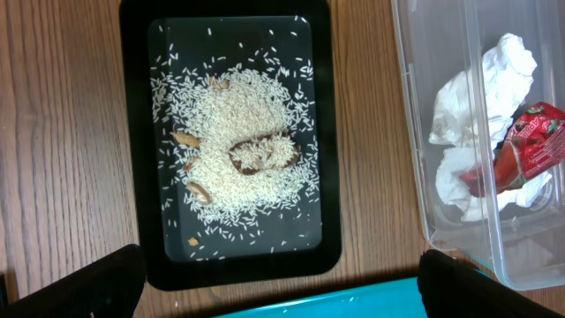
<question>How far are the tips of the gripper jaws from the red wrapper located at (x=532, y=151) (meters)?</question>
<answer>That's about 0.340 meters.</answer>
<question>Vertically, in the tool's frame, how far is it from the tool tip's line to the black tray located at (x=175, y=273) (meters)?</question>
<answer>Jog 0.162 meters down.</answer>
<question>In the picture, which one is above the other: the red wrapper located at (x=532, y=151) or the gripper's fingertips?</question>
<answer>In the picture, the red wrapper located at (x=532, y=151) is above the gripper's fingertips.</answer>
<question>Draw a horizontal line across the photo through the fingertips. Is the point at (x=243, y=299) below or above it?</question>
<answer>In the photo, the point at (x=243, y=299) is below the fingertips.</answer>
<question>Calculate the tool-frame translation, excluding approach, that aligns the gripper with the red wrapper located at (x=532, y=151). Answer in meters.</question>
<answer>You'd move 0.265 meters right and 0.052 meters down.</answer>
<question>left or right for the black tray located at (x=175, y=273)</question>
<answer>Going by the photo, left.</answer>
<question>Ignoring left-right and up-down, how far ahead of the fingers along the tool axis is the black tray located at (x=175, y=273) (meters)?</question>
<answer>Roughly 0.142 meters.</answer>
